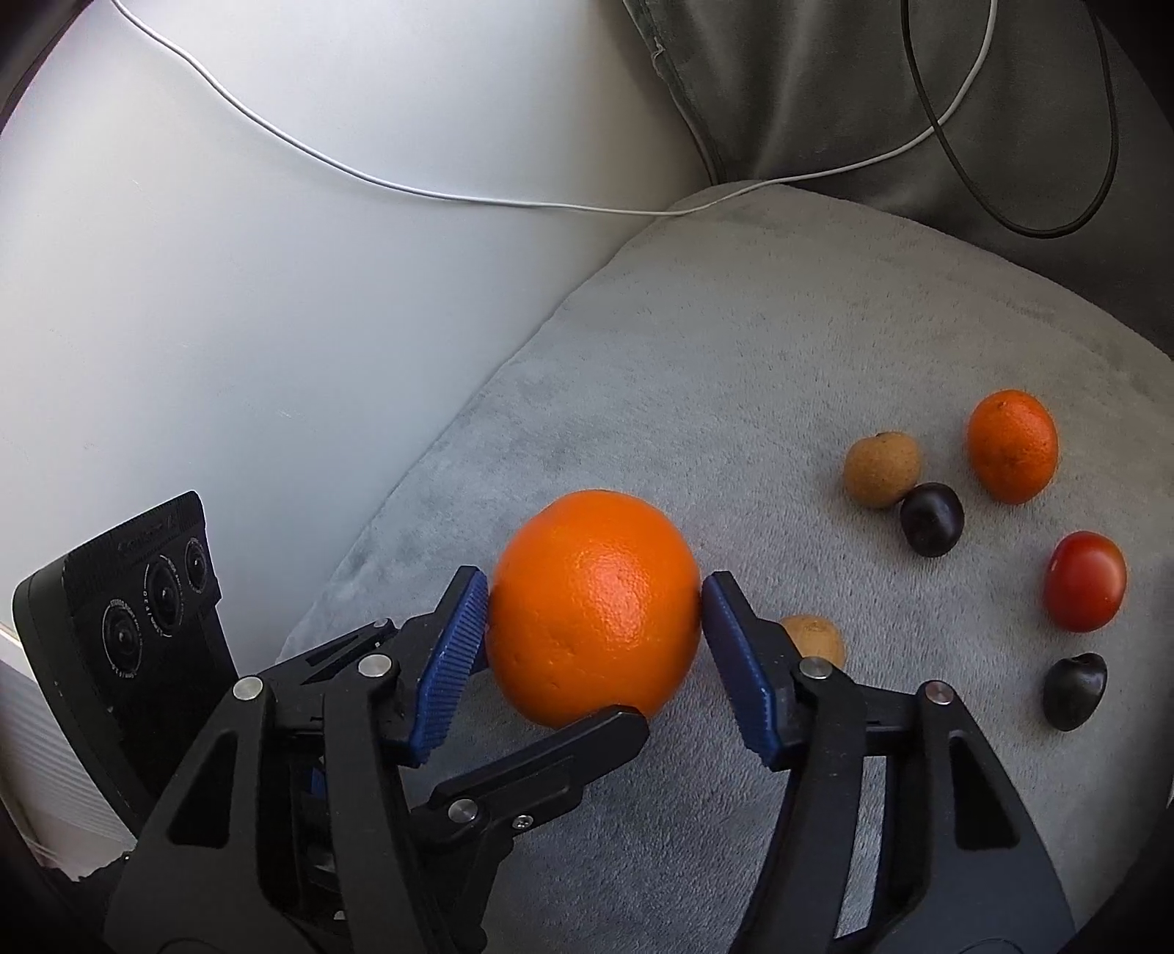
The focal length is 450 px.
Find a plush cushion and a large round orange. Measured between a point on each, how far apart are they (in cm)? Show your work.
Plush cushion: pixel (734, 368), depth ≈ 18.5 cm
Large round orange: pixel (595, 606), depth ≈ 10.3 cm
Difference in the image plane ≈ 9.7 cm
Depth difference = 18.5 - 10.3 = 8.2 cm
Total distance = √(difference in the image plane² + depth difference²) = √(9.7² + 8.2²) = 12.7 cm
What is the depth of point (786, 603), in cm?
13.2
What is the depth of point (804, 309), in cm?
18.1
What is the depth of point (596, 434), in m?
0.202
